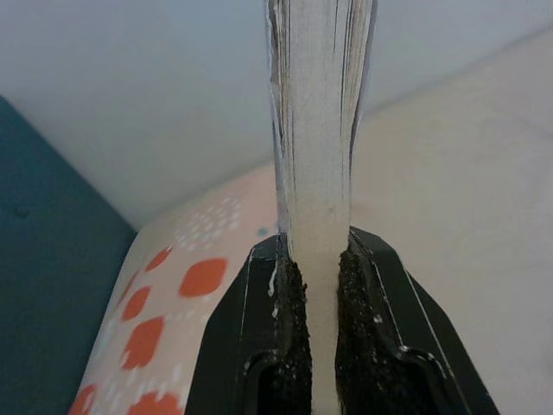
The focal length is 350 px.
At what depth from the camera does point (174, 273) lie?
441mm

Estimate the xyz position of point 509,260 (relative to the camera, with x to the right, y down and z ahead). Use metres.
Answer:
(0.276, 0.061, 0.423)

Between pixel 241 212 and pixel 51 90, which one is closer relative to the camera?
pixel 241 212

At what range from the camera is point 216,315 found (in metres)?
0.069

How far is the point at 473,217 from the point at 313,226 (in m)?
0.491

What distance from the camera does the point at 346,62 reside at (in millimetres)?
80

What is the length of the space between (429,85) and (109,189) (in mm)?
848

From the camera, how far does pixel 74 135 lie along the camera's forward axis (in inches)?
33.37

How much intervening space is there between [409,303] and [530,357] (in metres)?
0.368

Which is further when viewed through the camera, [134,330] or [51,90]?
[51,90]

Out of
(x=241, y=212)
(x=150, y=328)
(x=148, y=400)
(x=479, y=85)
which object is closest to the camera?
(x=148, y=400)

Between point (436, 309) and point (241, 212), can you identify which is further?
point (241, 212)

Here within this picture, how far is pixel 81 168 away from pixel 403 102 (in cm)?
80.7

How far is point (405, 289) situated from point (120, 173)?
94.1cm

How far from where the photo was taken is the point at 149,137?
855 millimetres

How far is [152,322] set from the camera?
388mm

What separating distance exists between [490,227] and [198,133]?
650 millimetres

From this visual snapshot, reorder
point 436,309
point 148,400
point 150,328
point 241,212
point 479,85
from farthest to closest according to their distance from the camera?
point 479,85, point 241,212, point 150,328, point 148,400, point 436,309

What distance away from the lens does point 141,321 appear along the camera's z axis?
1.319 ft

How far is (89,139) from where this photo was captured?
853mm

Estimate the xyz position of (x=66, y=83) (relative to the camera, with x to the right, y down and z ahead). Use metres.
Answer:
(-0.486, -0.288, 0.799)

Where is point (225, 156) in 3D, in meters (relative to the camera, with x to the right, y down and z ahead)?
(-0.135, -0.133, 0.893)

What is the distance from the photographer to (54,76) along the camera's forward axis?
792 mm
